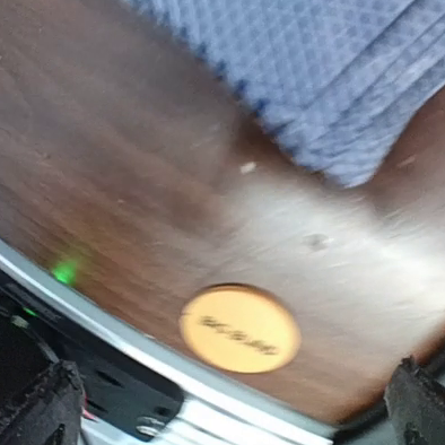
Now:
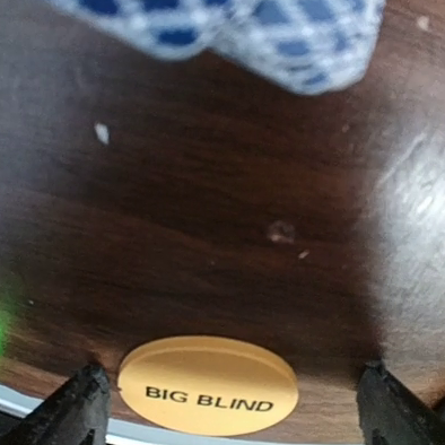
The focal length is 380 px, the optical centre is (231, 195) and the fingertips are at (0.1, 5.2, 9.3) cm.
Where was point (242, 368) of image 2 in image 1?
[269, 317]
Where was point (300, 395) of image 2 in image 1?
[298, 351]
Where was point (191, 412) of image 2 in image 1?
[222, 343]
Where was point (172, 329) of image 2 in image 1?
[238, 280]
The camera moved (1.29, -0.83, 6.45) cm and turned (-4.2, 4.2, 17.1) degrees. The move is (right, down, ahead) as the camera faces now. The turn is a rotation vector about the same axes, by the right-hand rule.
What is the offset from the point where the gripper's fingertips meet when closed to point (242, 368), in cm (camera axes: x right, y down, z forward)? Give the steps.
Same point in image 1: (269, 317)
Lens distortion: large, but it mostly cancels out here
Corrected for the turn = (269, 317) rotated by (4.2, -4.2, -17.1) degrees = (270, 275)
Parallax in y = 275 - 368 = -93 px
Pixels from centre = 275 - 195 = 80 px
Depth = (focal length × move down - pixels from centre × move ahead) / parallax = (380 × (-0.83) - 80 × 6.45) / (-93) = (-315.4 - 516) / (-93) = -831.4 / (-93) = 8.9 cm
Right of the camera ≈ 0.3 cm
Down from the camera ≈ 4.4 cm
From the fingertips = (right, down, depth) - fingertips = (0.3, 4.4, 8.9) - (0.1, 5.2, 9.3) = (0.2, -0.8, -0.4) cm
Between the fingers? yes
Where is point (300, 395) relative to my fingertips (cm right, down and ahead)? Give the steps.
Same point in image 1: (298, 351)
Lens distortion: too large to triangulate
Depth by eye ≈ 9.6 cm
Right of the camera ≈ 2.0 cm
Down from the camera ≈ 5.7 cm
From the fingertips = (right, down, depth) - fingertips = (2.0, 5.7, 9.6) - (0.1, 5.2, 9.3) = (1.9, 0.5, 0.3) cm
Between the fingers? yes
